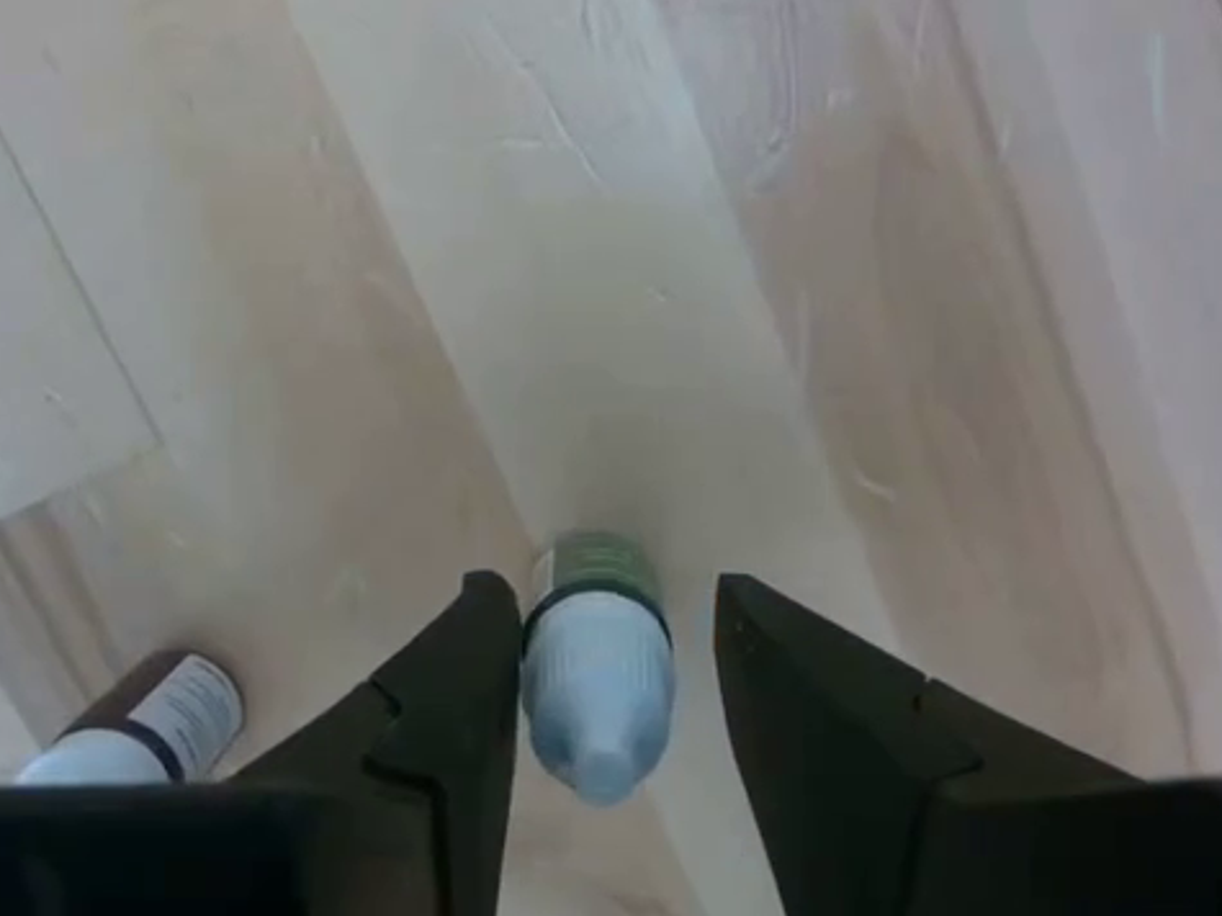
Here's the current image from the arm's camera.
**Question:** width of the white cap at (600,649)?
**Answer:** About 1.6 centimetres.

